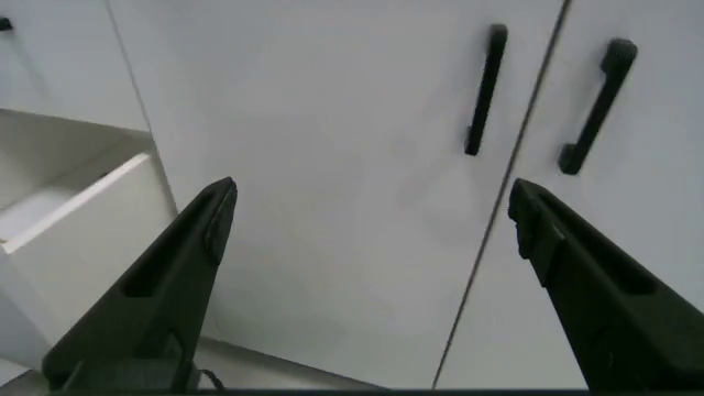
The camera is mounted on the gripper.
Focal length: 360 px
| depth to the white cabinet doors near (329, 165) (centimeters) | 40 |
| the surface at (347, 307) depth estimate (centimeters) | 55 |
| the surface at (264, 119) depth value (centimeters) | 38 |
